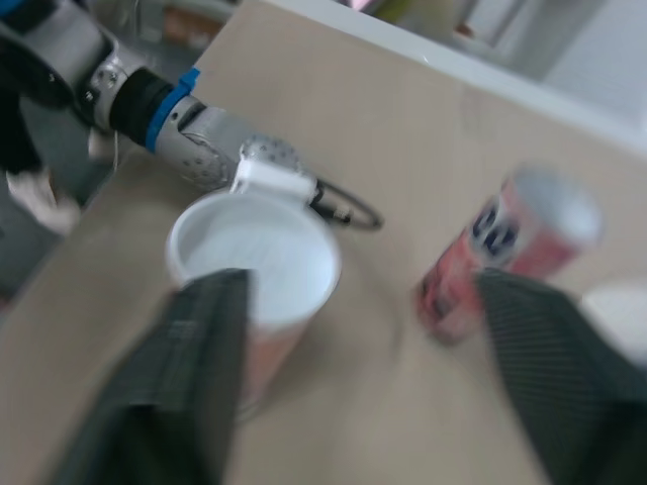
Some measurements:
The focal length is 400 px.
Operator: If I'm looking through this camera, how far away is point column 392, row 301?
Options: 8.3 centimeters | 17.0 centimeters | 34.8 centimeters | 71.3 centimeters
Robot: 34.8 centimeters
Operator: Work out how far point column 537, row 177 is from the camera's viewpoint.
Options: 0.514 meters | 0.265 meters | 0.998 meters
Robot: 0.265 meters
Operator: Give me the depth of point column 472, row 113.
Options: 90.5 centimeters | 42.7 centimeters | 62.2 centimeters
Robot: 62.2 centimeters
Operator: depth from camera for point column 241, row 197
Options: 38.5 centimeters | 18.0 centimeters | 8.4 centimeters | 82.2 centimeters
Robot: 18.0 centimeters
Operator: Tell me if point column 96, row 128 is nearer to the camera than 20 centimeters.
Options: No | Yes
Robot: No
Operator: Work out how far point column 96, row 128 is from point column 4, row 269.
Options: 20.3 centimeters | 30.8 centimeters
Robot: 20.3 centimeters
